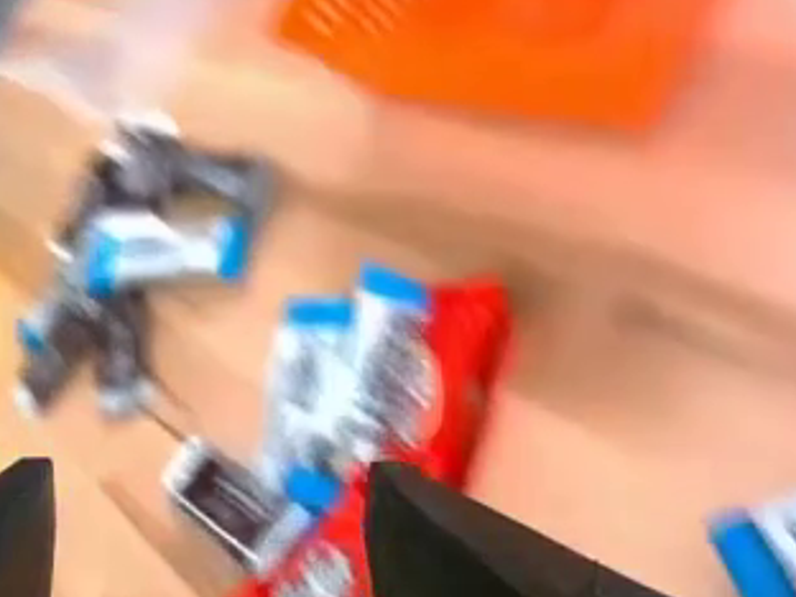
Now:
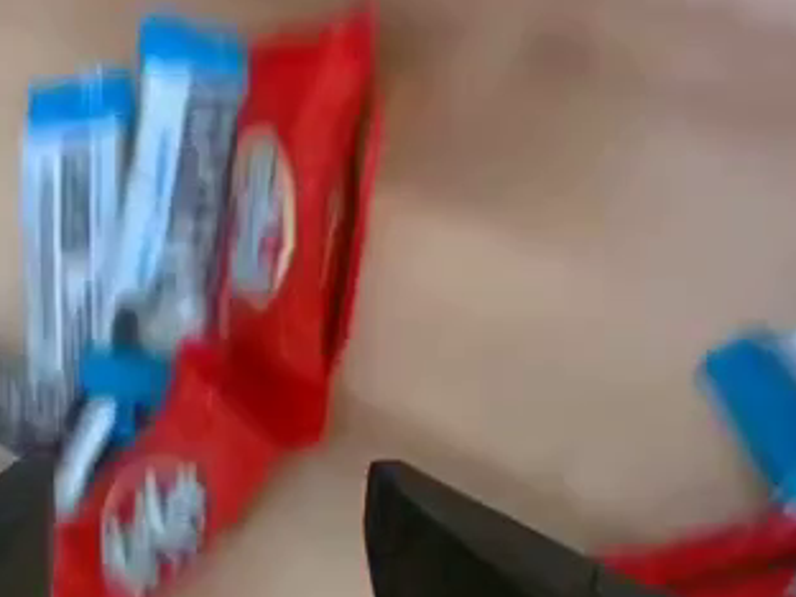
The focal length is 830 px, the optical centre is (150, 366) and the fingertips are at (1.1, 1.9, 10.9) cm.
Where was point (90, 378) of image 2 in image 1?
[293, 489]
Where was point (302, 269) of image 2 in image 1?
[441, 435]
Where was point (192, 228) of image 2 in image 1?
[372, 400]
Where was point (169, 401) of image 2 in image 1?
[339, 508]
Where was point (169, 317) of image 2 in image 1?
[349, 456]
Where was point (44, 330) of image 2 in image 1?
[268, 455]
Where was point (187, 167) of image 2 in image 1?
[374, 361]
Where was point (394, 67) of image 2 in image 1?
[521, 315]
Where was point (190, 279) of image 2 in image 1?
[365, 432]
